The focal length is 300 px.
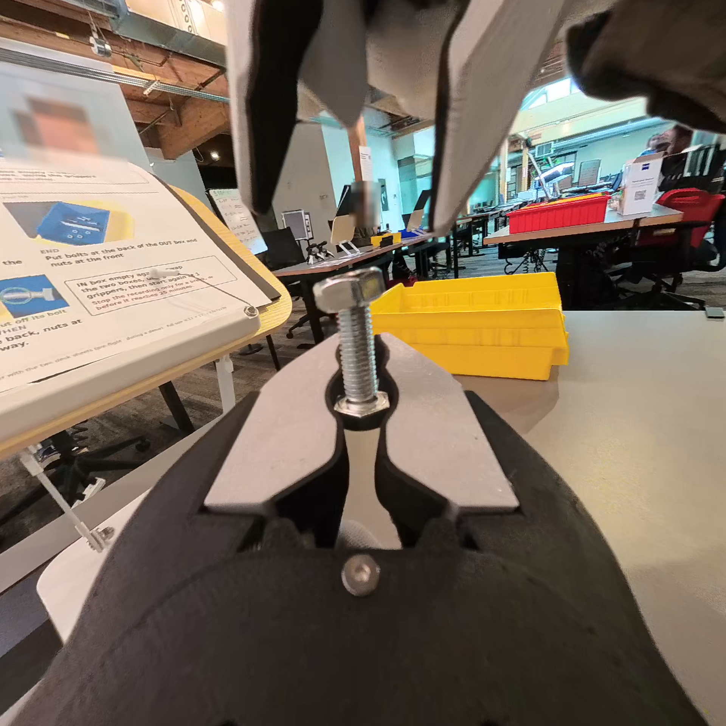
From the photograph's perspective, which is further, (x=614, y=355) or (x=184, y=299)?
(x=614, y=355)

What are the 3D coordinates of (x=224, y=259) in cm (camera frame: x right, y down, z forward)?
(-14.9, -11.0, 32.6)

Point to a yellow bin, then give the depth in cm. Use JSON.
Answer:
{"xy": [471, 334], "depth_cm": 41.2}

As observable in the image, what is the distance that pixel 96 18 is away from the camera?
254.7 cm

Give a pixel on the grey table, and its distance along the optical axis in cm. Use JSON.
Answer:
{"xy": [628, 432], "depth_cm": 30.2}

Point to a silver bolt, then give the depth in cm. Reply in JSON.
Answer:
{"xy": [355, 345], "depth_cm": 8.3}

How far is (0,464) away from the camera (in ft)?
6.208

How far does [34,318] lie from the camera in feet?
0.687

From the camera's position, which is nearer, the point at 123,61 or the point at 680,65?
the point at 680,65

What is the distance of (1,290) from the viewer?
21.0cm

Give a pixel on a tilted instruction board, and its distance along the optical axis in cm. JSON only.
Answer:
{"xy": [118, 275], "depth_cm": 25.8}

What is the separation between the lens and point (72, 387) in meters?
0.180

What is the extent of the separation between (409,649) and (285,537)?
0.088ft

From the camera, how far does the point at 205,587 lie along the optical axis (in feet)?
0.156

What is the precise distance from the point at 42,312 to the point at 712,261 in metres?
2.743

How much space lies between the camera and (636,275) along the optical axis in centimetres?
212.3

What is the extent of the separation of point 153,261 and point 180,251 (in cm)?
3.1

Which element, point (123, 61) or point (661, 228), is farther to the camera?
point (123, 61)

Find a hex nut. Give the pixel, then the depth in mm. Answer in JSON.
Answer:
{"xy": [360, 406], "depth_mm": 88}

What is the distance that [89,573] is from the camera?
261 millimetres

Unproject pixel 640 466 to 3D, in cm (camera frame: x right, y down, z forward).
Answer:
(24.1, 9.0, 26.5)

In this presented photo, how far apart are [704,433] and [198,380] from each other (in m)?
2.927
